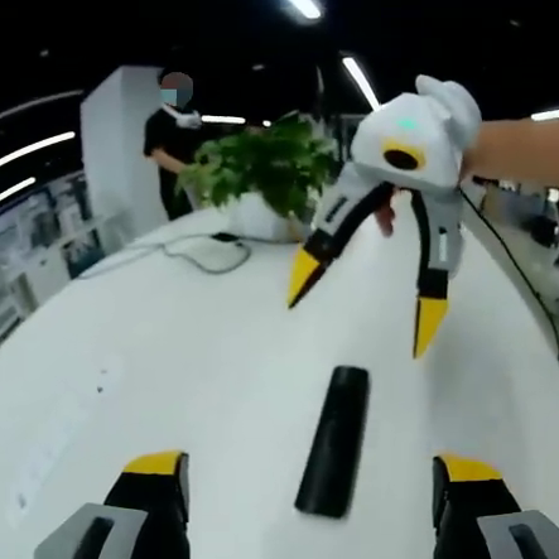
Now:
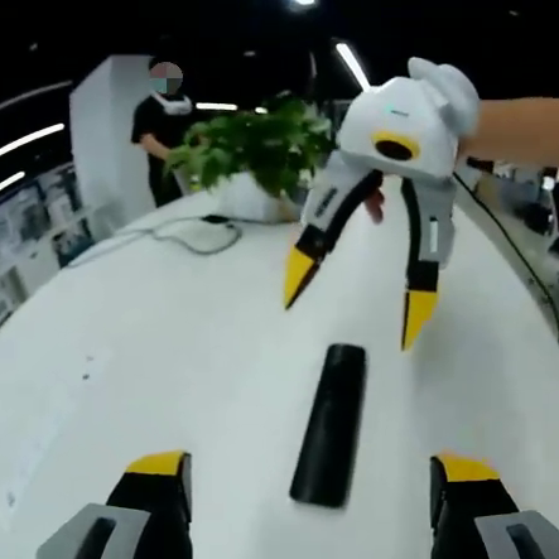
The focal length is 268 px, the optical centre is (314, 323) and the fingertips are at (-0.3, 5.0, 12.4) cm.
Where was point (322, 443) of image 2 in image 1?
[327, 459]
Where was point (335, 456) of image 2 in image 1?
[338, 470]
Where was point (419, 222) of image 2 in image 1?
[429, 232]
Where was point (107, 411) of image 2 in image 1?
[119, 422]
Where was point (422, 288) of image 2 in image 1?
[432, 295]
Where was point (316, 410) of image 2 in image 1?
[321, 428]
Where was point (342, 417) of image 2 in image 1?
[346, 434]
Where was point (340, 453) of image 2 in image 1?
[343, 468]
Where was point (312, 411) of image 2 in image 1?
[318, 428]
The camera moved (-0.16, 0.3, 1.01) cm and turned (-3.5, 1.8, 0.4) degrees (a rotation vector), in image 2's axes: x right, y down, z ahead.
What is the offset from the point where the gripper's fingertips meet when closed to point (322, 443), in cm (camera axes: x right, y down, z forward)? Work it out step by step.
Match in image 1: (327, 459)
Lens distortion: too large to triangulate
Depth ≈ 17.7 cm
Right of the camera ≈ 0.6 cm
Down from the camera ≈ 8.5 cm
From the fingertips = (right, down, depth) - fingertips = (0.6, 8.5, 17.7) - (-0.3, 5.0, 12.4) = (0.9, 3.5, 5.3) cm
Would closing now pinch that exact spot? no
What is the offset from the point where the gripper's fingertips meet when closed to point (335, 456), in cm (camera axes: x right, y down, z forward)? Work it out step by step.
Match in image 1: (338, 470)
Lens distortion: too large to triangulate
Depth ≈ 16.9 cm
Right of the camera ≈ 1.4 cm
Down from the camera ≈ 9.1 cm
From the fingertips = (right, down, depth) - fingertips = (1.4, 9.1, 16.9) - (-0.3, 5.0, 12.4) = (1.7, 4.1, 4.5) cm
Would closing now pinch that exact spot? no
